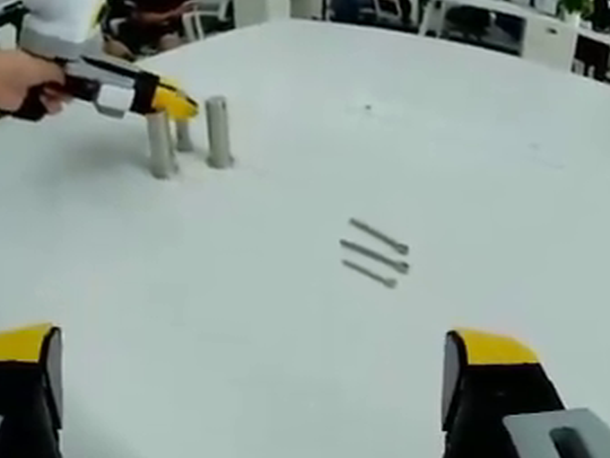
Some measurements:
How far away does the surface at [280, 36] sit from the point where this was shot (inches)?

About 32.0 in.

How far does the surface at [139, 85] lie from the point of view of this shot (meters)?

Around 0.292 m.

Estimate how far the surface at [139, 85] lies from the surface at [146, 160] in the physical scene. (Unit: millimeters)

Roughly 82 mm.

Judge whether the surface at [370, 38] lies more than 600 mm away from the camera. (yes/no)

yes

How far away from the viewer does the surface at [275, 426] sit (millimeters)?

It's 167 mm away.

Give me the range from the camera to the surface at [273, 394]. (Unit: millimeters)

181 mm.

